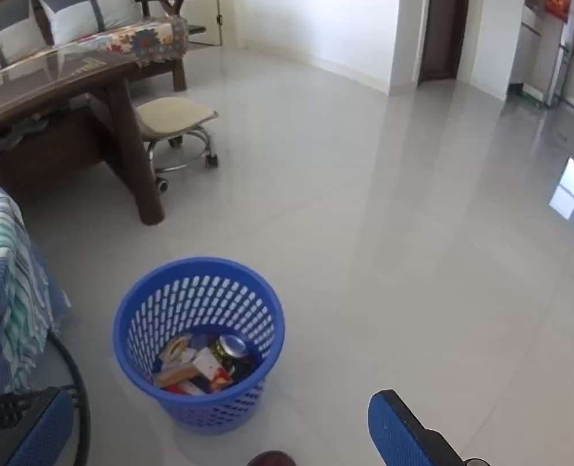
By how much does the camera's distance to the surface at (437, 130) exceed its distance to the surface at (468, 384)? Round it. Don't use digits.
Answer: One hundred one centimetres
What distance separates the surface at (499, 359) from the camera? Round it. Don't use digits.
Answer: Seventy-six centimetres
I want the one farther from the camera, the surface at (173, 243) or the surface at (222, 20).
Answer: The surface at (222, 20)
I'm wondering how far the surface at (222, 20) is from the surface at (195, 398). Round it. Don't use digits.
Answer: Three hundred nine centimetres
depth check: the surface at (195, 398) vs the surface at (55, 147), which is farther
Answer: The surface at (55, 147)
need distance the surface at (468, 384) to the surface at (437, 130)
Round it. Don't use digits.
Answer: One hundred thirty-nine centimetres
